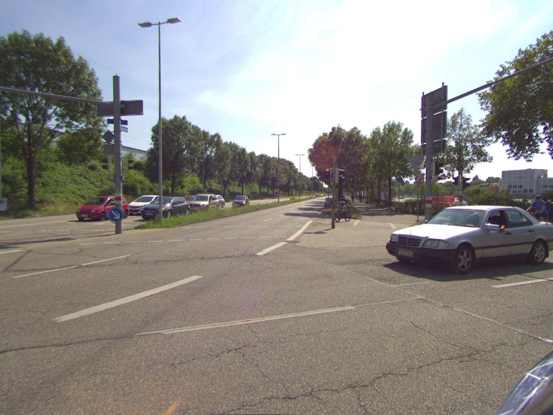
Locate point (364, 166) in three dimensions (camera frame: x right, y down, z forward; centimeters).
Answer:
(886, -398, 3505)

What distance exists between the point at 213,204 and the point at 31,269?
18398mm

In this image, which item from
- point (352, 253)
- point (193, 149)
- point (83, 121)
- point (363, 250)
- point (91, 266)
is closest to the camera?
point (91, 266)

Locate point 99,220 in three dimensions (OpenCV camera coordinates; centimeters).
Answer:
(-1050, 74, 1992)

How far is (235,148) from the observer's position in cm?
7365

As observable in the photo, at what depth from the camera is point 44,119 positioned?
2461cm

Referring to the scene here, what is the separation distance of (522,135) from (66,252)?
30.9 meters

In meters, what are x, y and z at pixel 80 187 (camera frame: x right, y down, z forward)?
(-22.35, -2.18, 37.97)

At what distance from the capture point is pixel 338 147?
33.2 metres

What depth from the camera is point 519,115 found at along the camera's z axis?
2702 centimetres

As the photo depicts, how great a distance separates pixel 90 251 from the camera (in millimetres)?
9402

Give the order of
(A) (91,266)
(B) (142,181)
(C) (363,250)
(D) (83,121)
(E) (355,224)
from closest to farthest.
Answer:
1. (A) (91,266)
2. (C) (363,250)
3. (E) (355,224)
4. (D) (83,121)
5. (B) (142,181)

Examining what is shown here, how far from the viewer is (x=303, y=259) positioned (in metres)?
8.69

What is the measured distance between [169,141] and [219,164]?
686 inches

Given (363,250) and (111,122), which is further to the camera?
(111,122)

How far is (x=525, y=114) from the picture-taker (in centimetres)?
2785

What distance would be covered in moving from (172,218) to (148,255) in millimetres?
9815

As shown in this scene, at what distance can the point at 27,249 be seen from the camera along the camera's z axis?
9.57 m

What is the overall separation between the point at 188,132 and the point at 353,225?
36.1m

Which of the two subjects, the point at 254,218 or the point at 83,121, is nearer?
the point at 254,218

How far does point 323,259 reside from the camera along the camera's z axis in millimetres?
8684

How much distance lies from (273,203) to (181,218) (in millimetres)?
25683

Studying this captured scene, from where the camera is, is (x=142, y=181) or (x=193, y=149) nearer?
(x=193, y=149)
